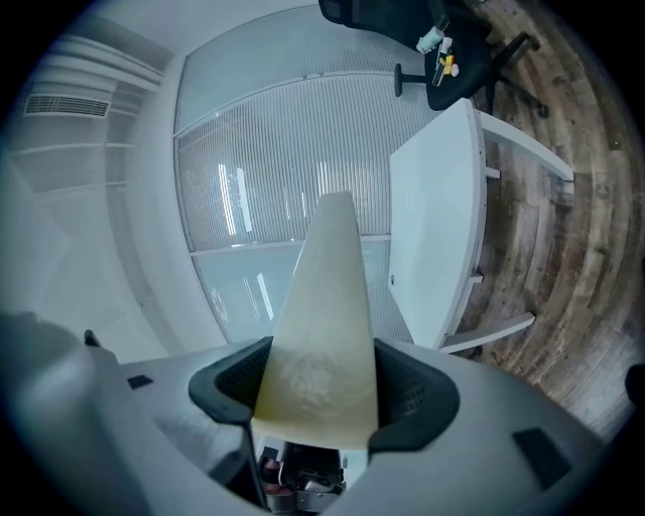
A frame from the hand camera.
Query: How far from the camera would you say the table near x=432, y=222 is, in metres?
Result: 0.394 m
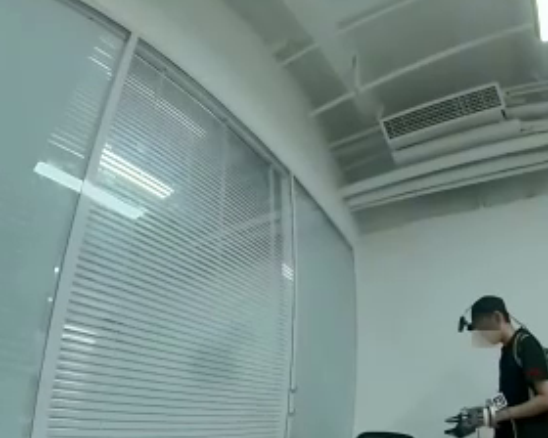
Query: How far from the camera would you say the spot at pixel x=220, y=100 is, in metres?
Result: 1.316 m
